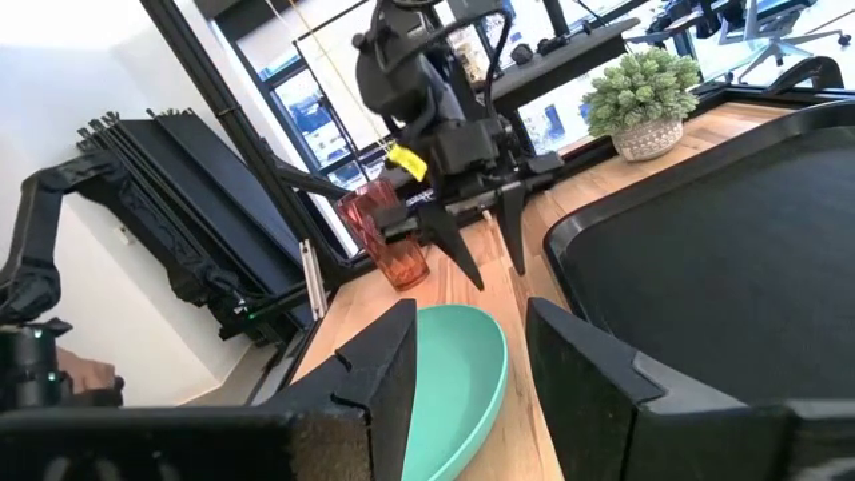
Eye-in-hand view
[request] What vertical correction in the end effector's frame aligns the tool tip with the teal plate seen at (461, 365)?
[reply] down by 20.0 cm
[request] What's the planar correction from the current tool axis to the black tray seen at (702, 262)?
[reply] right by 22.3 cm, down by 9.3 cm
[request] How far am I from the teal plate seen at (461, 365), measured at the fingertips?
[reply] 32.1 cm
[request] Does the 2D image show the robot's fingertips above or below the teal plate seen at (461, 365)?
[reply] above
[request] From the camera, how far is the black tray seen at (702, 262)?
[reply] 37.7 cm
